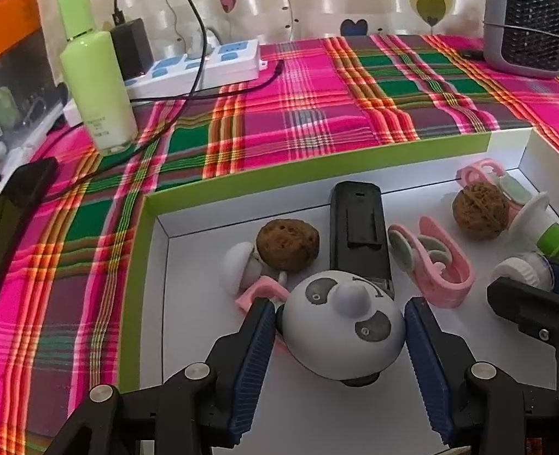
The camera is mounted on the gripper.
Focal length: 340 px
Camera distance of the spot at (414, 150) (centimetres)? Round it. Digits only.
17
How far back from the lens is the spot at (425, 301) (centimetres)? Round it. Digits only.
11
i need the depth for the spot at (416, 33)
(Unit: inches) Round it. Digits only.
17
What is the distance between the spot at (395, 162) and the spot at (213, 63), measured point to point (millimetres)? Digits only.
250
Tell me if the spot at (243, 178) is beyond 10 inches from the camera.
no
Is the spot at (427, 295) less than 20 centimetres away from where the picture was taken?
yes
